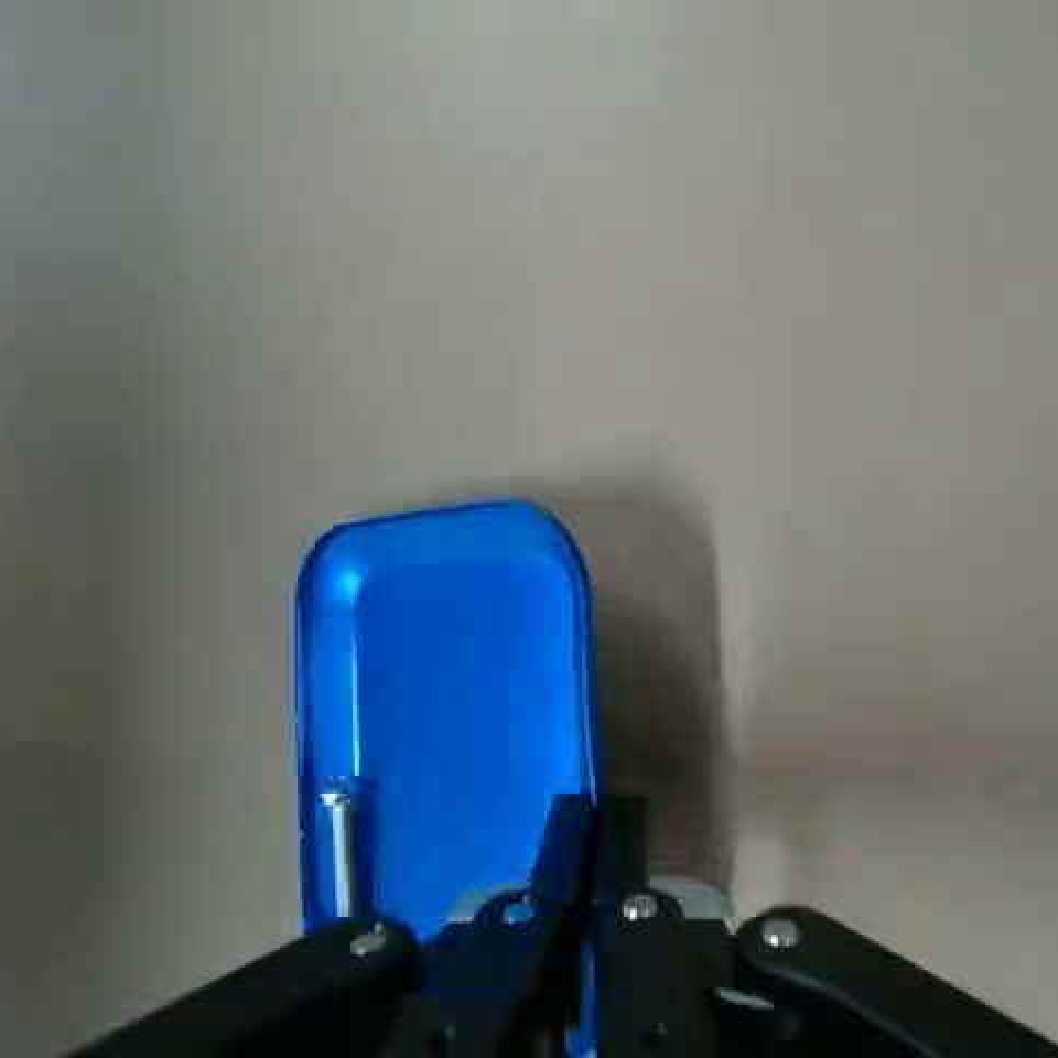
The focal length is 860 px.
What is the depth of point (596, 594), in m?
0.184
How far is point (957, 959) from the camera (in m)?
0.157
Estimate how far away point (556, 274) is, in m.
0.190
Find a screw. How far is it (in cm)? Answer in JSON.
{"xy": [779, 931], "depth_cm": 10.3}
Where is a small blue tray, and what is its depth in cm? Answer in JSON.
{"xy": [441, 682], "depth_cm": 16.9}
